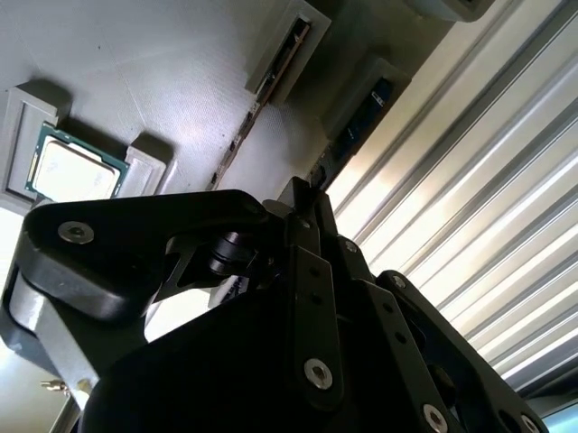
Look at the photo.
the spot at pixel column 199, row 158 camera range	16.7 cm.
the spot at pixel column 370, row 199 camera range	18.8 cm.
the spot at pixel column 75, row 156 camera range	15.3 cm.
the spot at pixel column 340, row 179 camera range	18.0 cm.
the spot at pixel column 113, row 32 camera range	13.9 cm.
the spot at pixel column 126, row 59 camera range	14.4 cm.
